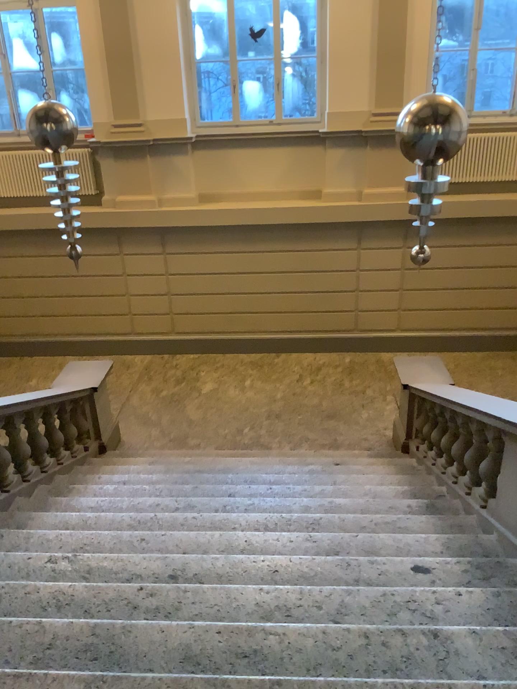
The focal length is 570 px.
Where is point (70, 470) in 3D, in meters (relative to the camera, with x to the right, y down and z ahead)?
(-1.60, 1.15, 4.89)

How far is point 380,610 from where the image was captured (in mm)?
2418

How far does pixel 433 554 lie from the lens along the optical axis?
305cm

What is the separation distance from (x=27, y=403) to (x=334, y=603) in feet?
9.43

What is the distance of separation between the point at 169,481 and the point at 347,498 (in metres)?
1.44

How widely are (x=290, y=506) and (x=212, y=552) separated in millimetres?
974

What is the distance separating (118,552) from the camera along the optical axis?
313 centimetres

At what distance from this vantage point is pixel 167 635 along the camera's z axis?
7.38 feet

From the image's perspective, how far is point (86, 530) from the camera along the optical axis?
138 inches

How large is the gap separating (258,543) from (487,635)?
131cm

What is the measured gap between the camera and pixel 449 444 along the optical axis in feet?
14.0

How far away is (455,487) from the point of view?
4230mm

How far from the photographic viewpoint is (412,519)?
3.62 meters

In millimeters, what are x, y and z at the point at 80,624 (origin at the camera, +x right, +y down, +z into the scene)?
(-721, 1174, 2330)

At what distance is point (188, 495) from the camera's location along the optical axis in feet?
13.9

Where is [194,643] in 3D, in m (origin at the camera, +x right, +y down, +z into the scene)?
(-0.25, 1.19, 2.21)
